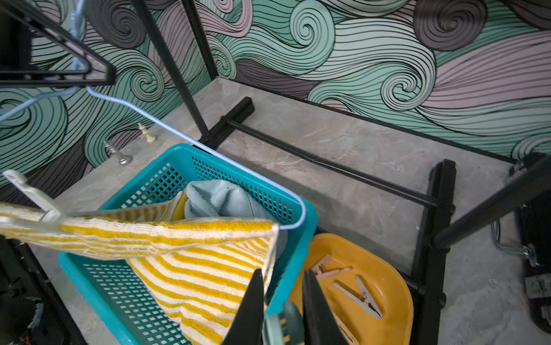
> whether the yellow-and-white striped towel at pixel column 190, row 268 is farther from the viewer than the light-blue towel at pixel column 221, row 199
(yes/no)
no
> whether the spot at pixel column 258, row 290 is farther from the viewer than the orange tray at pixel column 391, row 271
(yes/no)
no
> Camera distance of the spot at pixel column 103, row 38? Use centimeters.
52.6
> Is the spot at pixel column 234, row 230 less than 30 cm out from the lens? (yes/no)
yes
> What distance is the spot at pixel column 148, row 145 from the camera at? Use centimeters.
59.7
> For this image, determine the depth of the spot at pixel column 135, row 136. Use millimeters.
680
